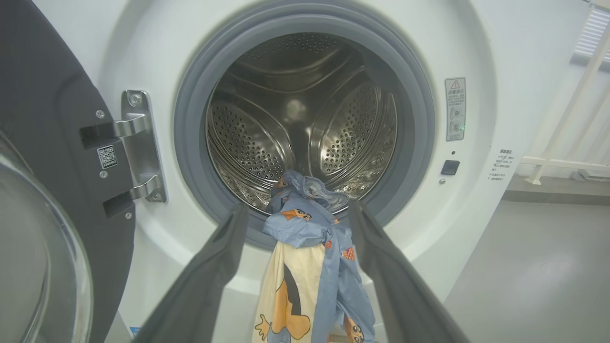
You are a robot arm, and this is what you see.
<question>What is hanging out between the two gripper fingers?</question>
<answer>A blue and cream printed cloth</answer>
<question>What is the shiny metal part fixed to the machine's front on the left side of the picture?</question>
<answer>It is a metal door hinge.</answer>
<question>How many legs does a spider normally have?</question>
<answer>A spider normally has eight legs.</answer>
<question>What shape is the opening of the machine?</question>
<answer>Round</answer>
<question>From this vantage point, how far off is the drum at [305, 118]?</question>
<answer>61.7cm</answer>
